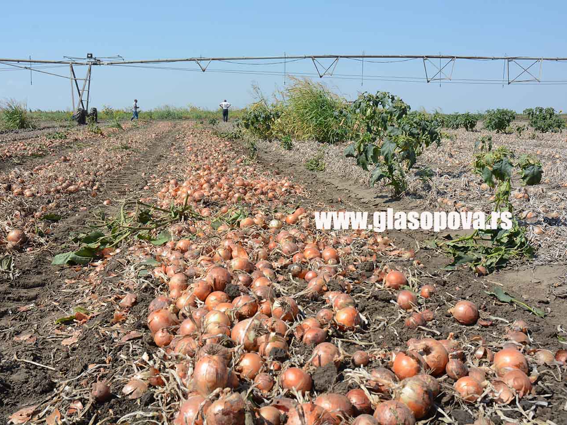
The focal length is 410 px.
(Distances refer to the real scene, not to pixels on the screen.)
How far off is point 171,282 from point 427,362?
1575 mm

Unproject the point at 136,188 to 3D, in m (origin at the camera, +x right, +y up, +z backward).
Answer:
(-2.58, 0.42, -7.18)

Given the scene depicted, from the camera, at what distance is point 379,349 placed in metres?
2.03

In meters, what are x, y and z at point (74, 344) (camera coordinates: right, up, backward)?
(-1.23, -0.78, -2.40)

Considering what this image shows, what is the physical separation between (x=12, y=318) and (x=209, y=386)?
2049mm

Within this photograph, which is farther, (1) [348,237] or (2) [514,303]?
(1) [348,237]

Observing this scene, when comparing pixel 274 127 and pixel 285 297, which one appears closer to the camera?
pixel 285 297

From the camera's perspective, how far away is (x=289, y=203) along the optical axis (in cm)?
542

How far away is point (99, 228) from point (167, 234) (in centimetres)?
130

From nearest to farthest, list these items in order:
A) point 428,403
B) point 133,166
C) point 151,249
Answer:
point 428,403
point 151,249
point 133,166

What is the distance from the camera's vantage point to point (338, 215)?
492cm

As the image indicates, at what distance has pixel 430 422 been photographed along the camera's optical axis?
1.74 m

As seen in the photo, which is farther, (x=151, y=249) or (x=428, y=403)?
(x=151, y=249)

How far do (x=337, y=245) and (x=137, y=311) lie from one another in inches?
68.6

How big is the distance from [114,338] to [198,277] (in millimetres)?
617

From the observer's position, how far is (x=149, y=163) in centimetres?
1002

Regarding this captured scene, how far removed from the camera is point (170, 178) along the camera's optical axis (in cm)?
765

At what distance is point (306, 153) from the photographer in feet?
33.9

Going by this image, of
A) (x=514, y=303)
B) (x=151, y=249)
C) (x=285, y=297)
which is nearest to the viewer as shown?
(x=285, y=297)

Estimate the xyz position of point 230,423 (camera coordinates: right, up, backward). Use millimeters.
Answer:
(-188, -750, -1457)

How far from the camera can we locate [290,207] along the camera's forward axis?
501 cm

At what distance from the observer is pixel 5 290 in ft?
10.7

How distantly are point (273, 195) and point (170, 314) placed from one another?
11.1ft
